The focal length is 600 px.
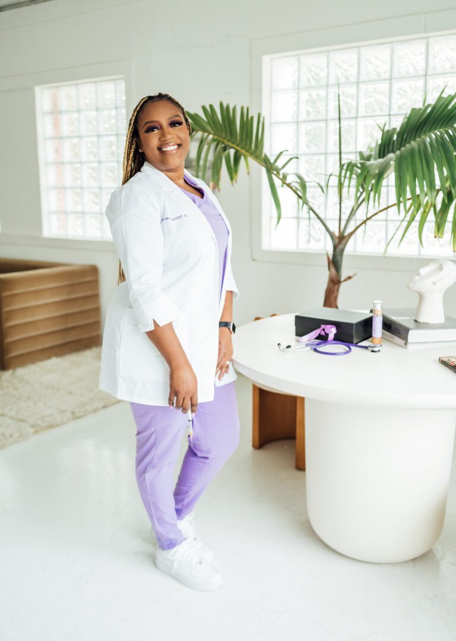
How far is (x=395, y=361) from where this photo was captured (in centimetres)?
186

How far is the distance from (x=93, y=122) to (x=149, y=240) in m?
4.02

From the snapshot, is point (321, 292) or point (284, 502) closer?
point (284, 502)

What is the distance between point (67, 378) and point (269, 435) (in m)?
1.74

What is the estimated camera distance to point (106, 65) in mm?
4754

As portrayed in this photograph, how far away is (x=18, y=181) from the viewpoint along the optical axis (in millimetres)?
5551

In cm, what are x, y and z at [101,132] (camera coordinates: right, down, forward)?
(-111, -164, 519)

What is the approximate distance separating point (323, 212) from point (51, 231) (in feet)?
8.91

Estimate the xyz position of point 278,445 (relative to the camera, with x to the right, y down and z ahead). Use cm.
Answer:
(26, 65, 307)

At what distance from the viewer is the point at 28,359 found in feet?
15.0

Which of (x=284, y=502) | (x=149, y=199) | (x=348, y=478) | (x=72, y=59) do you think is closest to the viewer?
(x=149, y=199)

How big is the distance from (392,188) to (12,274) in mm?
2765

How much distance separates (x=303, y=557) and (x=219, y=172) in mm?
2060

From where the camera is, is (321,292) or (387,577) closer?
(387,577)

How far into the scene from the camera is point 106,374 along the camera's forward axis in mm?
1803

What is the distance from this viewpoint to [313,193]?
13.6ft

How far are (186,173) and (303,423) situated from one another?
4.36ft

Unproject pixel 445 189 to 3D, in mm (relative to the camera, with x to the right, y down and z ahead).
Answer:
(932, -564, 2559)

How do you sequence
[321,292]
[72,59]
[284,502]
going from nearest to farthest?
[284,502] → [321,292] → [72,59]

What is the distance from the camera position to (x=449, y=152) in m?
2.56

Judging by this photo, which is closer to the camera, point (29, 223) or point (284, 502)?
point (284, 502)

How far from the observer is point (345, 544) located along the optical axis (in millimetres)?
2035

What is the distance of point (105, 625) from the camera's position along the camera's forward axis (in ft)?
5.71
